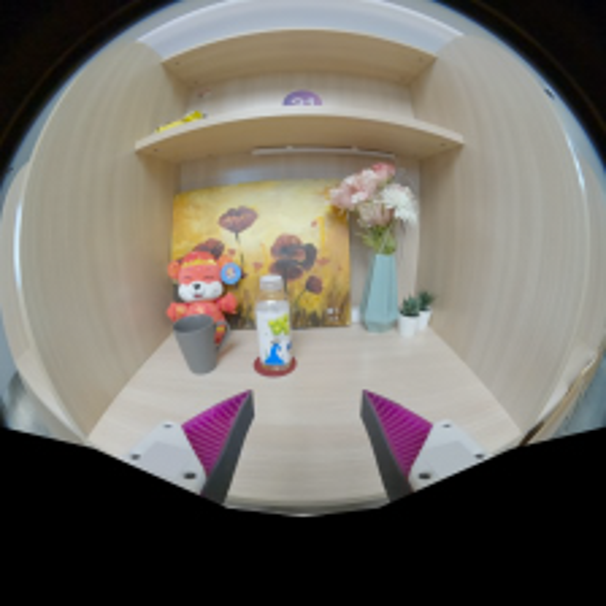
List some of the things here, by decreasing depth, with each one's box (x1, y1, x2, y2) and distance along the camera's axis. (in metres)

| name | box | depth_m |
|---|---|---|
| yellow flower painting | [170, 179, 352, 327] | 0.594 |
| small potted plant | [419, 292, 436, 330] | 0.591 |
| small potted plant | [398, 298, 419, 338] | 0.570 |
| teal vase | [360, 254, 398, 333] | 0.562 |
| red bear plush toy | [168, 252, 238, 344] | 0.513 |
| pink and white flower | [330, 184, 354, 211] | 0.488 |
| pink and white flower | [344, 170, 381, 203] | 0.439 |
| clear plastic bottle | [254, 276, 292, 371] | 0.409 |
| gray mug | [173, 314, 230, 373] | 0.393 |

